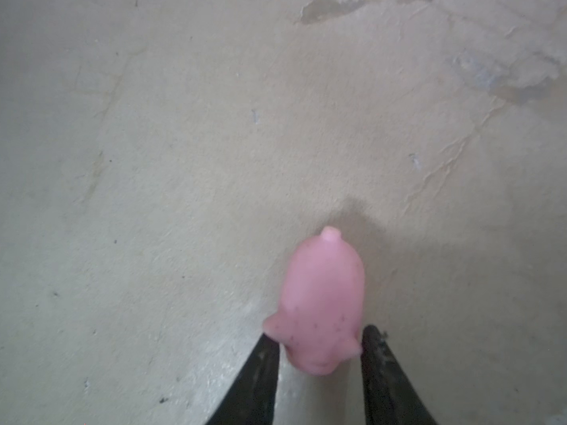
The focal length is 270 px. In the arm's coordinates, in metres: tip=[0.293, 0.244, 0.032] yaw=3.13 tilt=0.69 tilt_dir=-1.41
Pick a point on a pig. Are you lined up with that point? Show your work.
Pig: at (315, 322)
Spot straight below the gripper: (318, 345)
Offset right in the image ≈ 0.001 m
Offset up in the image ≈ 0.010 m
Image right, in the arm's axes = (cos(yaw), sin(yaw)) = (cos(3.13), sin(3.13)) = (-1.000, 0.012)
Image up, in the arm's axes = (-sin(yaw), cos(yaw)) = (-0.012, -1.000)
Move = offset right × image right + offset up × image up = 0.001 × (-1.000, 0.012) + 0.010 × (-0.012, -1.000) = (-0.001, -0.010) m
Target = tip + move = (0.293, 0.244) + (-0.001, -0.010) = (0.292, 0.234) m
Distance to move = √((-0.001)² + (-0.010)²) = 0.010 m
Lined up (within 0.02 m)? 0.010 < 0.02, so yes
